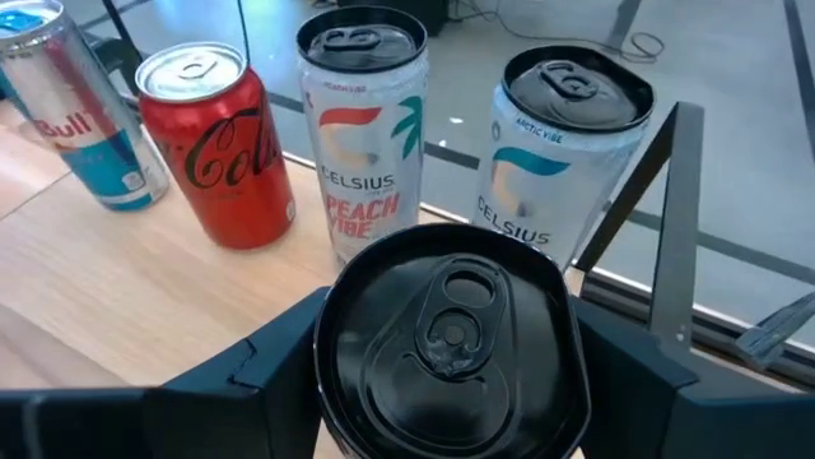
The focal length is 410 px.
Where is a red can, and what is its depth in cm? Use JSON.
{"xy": [218, 144], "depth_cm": 21.4}
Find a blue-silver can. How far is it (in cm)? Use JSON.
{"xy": [78, 117], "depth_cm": 25.0}
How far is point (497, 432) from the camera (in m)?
0.073
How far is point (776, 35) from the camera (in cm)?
238.2
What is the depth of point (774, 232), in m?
1.475
